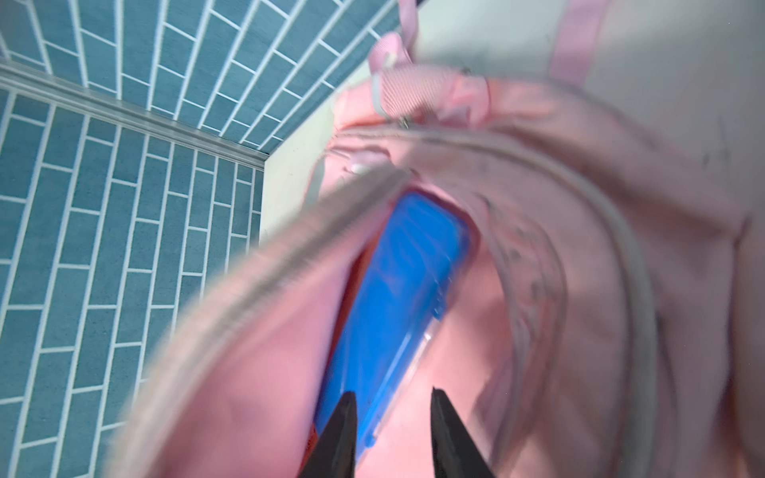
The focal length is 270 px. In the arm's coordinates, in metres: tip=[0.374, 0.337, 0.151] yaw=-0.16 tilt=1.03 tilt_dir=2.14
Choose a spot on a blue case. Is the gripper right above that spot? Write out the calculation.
Blue case: pixel (397, 289)
Spot straight below the gripper: (534, 361)
Error right in the picture ≈ -0.028 m
Error up in the picture ≈ 0.041 m
Picture right, in the arm's axes = (cos(yaw), sin(yaw)) = (cos(-0.16), sin(-0.16)) = (0.987, -0.159)
Picture up, in the arm's axes = (-sin(yaw), cos(yaw)) = (0.159, 0.987)
Move = error right × picture right + error up × picture up = -0.028 × (0.987, -0.159) + 0.041 × (0.159, 0.987) = (-0.021, 0.045) m
Goal = tip + move = (0.374, 0.337) + (-0.021, 0.045) = (0.353, 0.382) m
Length of the move = √((-0.021)² + 0.045²) = 0.050 m
Lined up (within 0.02 m)? 0.050 ≥ 0.02, so no
